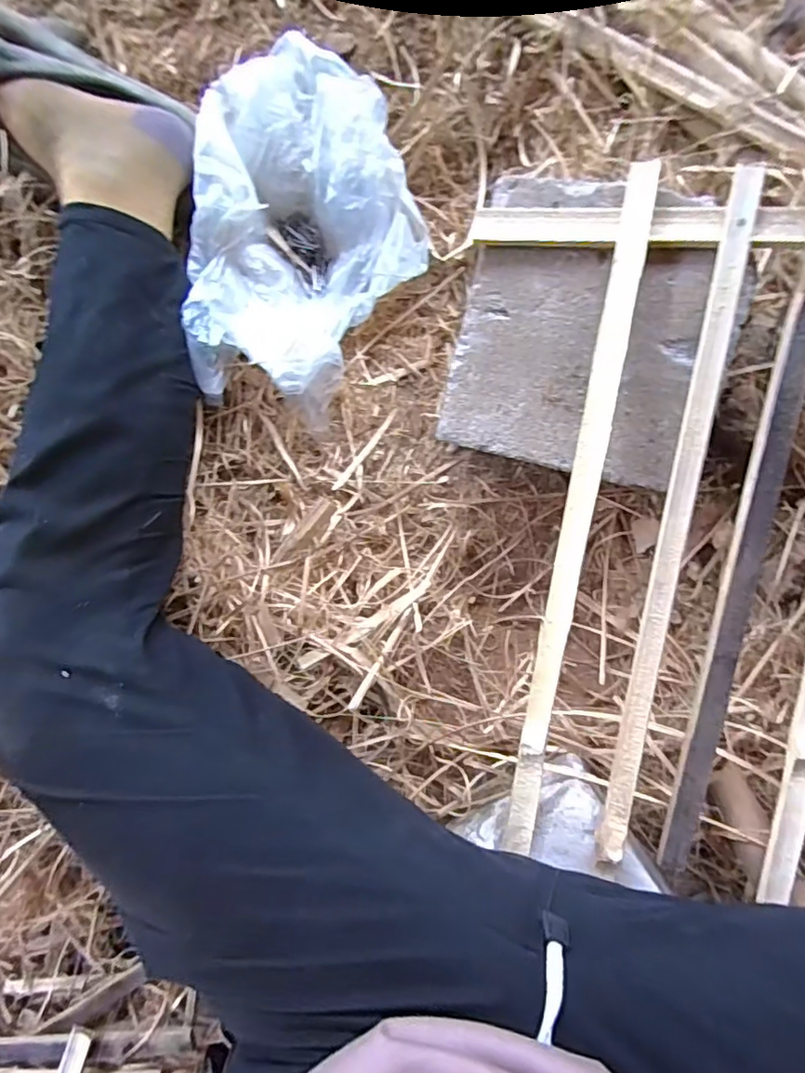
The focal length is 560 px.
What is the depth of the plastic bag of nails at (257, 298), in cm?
50.6
